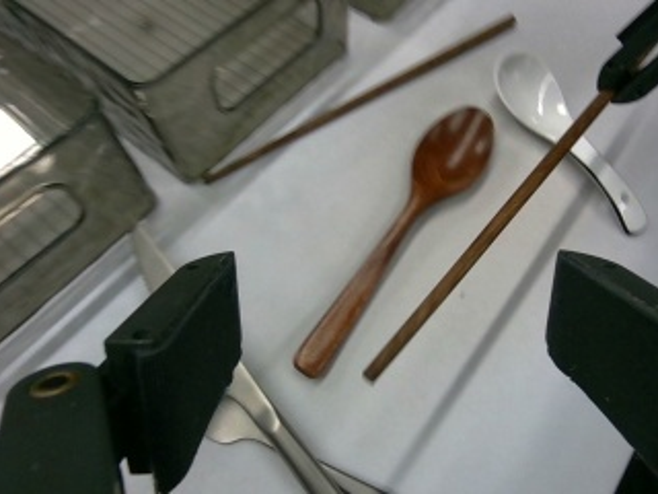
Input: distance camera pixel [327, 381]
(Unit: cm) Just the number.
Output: 21.4
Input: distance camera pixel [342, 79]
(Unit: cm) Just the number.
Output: 30.1
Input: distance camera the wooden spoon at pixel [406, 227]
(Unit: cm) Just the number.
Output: 23.7
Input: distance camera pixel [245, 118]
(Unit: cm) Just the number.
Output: 26.3
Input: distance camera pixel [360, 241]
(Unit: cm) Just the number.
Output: 24.6
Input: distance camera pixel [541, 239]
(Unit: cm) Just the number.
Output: 24.3
